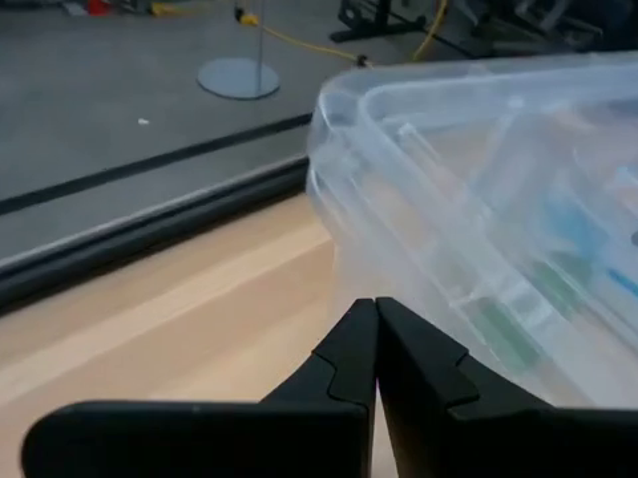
Distance from camera to point (x=423, y=29) minus distance to point (x=239, y=144): what is it (meters)? Return JSON. Answer: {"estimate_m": 1.06}
how far point (x=423, y=29) from point (x=197, y=97)
I need it in meters. Return JSON. Answer: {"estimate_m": 1.70}
Point (x=197, y=97) is how far from the camera (meters)? Return JSON. Answer: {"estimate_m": 2.01}
